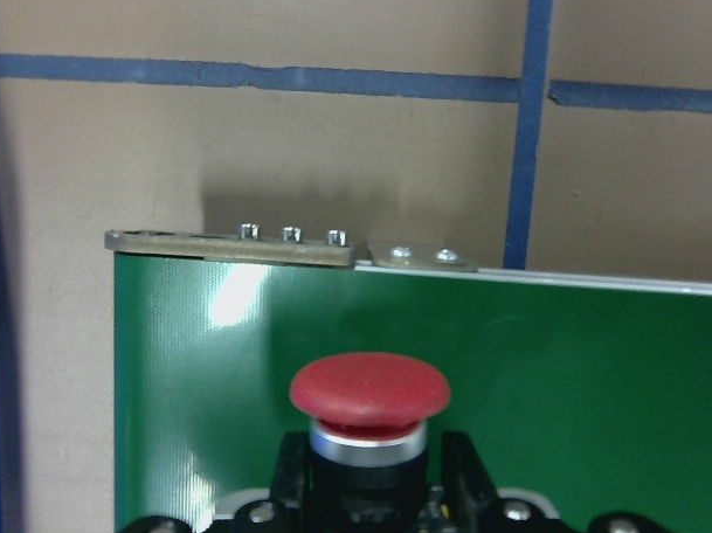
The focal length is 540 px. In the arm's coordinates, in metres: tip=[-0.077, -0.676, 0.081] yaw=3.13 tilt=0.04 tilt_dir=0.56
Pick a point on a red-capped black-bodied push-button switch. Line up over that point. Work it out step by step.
Red-capped black-bodied push-button switch: pixel (371, 390)
Going straight down, the gripper lands at: (382, 462)
Offset right in the image: about -0.004 m
Offset up in the image: about 0.028 m
Image right, in the arm's axes = (cos(yaw), sin(yaw)) = (cos(3.13), sin(3.13)) = (-1.000, 0.012)
Image up, in the arm's axes = (-sin(yaw), cos(yaw)) = (-0.012, -1.000)
Move = offset right * image right + offset up * image up = -0.004 * (-1.000, 0.012) + 0.028 * (-0.012, -1.000) = (0.004, -0.028) m
Goal = tip + move = (-0.077, -0.676) + (0.004, -0.028) = (-0.073, -0.704) m
Length of the move = sqrt(0.004^2 + (-0.028)^2) = 0.028 m
Already lined up (within 0.02 m)? 0.028 >= 0.02, so no
